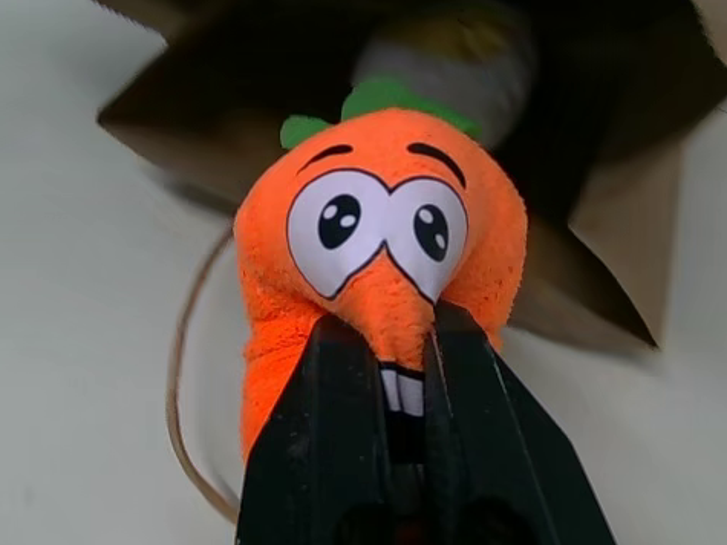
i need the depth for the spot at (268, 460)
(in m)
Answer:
Roughly 0.066 m.
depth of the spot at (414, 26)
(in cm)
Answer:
Roughly 20.7 cm.
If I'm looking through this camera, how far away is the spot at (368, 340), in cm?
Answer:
Roughly 8.2 cm.
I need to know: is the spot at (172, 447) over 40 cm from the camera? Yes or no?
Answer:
No.
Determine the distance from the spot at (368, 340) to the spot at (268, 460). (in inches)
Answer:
Roughly 0.9 in.
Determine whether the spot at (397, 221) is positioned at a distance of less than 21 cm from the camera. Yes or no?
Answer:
Yes.
